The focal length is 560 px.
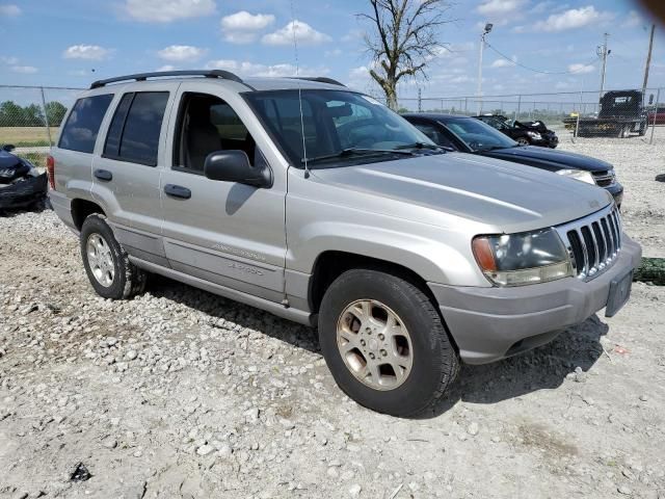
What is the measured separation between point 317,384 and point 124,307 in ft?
7.43

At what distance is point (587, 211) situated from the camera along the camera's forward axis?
3.13 meters

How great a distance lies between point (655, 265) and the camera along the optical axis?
530cm

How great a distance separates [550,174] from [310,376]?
2.11m

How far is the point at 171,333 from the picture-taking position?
4430mm

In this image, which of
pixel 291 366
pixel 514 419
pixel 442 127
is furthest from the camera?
pixel 442 127

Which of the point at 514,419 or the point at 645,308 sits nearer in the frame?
the point at 514,419

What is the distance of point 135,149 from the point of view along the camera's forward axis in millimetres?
4406

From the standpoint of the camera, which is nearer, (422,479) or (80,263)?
(422,479)

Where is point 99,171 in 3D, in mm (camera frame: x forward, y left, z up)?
(4707, 1970, 663)

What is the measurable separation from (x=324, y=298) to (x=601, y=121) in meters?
26.4

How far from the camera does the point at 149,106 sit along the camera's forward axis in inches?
173

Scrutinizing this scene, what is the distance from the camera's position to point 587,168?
279 inches

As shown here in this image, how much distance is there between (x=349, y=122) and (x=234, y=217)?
1.16 meters

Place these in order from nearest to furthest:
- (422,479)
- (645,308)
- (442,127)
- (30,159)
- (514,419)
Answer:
1. (422,479)
2. (514,419)
3. (645,308)
4. (442,127)
5. (30,159)

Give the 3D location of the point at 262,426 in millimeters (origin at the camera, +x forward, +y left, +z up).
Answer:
(3148, 396, -1001)

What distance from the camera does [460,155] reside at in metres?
4.11

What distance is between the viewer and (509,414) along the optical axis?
323 cm

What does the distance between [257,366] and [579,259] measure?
2.17m

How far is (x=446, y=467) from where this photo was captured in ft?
9.14

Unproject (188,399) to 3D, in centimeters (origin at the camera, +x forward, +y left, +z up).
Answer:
(345, 89, -93)

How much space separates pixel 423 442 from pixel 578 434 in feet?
2.78

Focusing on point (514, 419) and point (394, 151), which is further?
point (394, 151)
